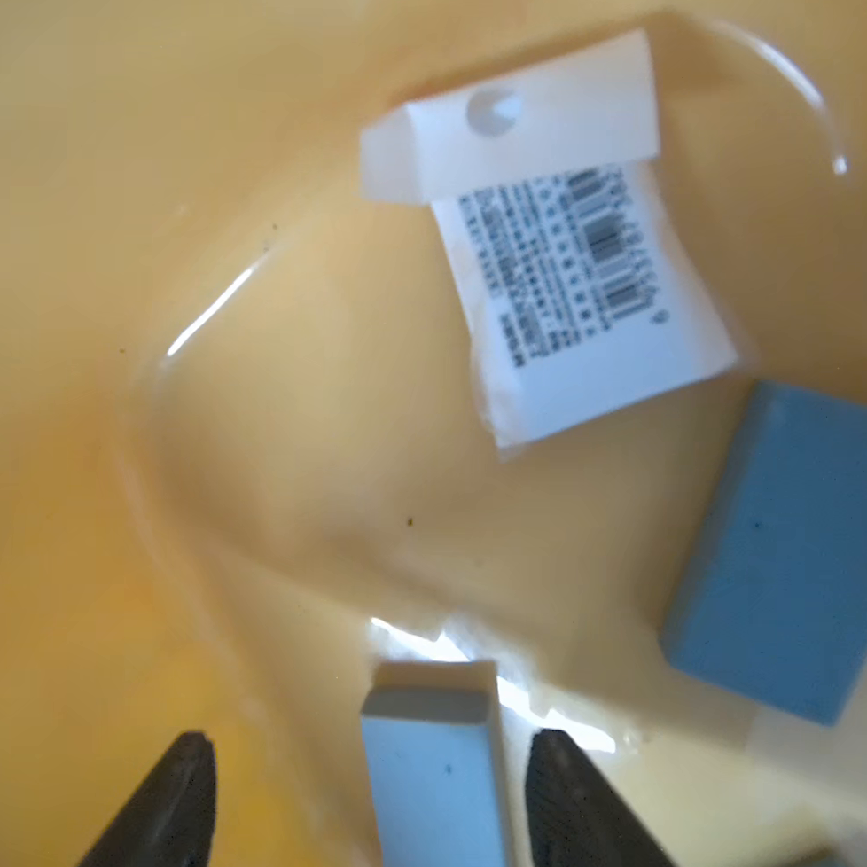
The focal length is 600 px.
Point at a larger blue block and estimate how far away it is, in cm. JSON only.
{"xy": [809, 548], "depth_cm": 8.5}
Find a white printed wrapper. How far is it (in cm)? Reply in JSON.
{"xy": [579, 291], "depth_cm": 8.7}
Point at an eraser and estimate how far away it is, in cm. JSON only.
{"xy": [441, 809], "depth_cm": 11.1}
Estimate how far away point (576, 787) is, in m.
0.08
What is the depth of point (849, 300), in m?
0.09
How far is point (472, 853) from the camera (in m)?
0.11
